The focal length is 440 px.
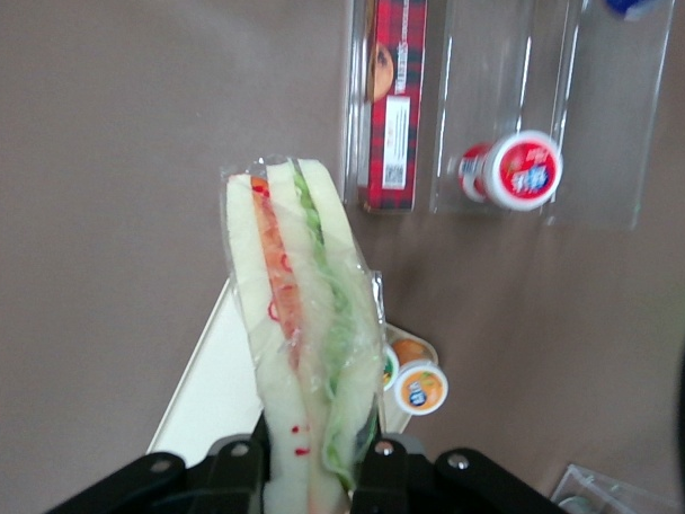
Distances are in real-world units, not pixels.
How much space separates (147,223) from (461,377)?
1.321 feet

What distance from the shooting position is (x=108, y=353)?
493 millimetres

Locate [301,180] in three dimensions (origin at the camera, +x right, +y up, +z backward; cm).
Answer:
(-1.6, 2.9, -16.7)

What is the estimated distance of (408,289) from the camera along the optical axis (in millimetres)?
499

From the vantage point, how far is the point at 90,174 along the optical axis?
45.9 cm

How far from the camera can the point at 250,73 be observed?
0.450m

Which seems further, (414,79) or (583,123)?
(583,123)

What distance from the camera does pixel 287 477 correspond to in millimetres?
118

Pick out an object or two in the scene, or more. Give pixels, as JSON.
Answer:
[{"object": "clear wrap", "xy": [310, 330]}]

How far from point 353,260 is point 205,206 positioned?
354 millimetres

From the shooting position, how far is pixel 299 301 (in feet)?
0.458

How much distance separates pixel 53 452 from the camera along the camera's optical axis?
51.0cm

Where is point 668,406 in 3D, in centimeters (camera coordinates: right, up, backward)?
(42.5, -19.5, -54.8)

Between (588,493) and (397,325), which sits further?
(588,493)

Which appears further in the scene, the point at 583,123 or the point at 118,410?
the point at 118,410

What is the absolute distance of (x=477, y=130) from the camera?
18.34 inches

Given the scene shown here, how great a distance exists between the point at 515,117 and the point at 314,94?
0.709 feet

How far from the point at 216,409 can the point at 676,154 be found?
2.003ft
